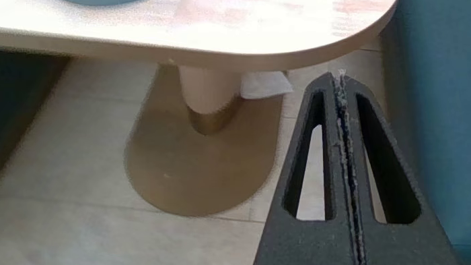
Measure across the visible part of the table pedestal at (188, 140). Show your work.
Physical size ~ 38.7 cm
Opposite edges: (132, 133), (274, 153)
Size in the image = sqrt((274 - 132)**2 + (153 - 133)**2) = 143 px
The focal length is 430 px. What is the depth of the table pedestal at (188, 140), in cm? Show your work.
Depth = focal length * physical size / size in the image = 430 * 38.7 / 143 = 116.4 cm
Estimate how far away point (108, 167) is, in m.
1.085
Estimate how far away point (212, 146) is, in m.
1.156
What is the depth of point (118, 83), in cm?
126.3
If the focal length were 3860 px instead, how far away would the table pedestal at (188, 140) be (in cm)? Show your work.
Depth = focal length * physical size / size in the image = 3860 * 38.7 / 143 = 1044.6 cm
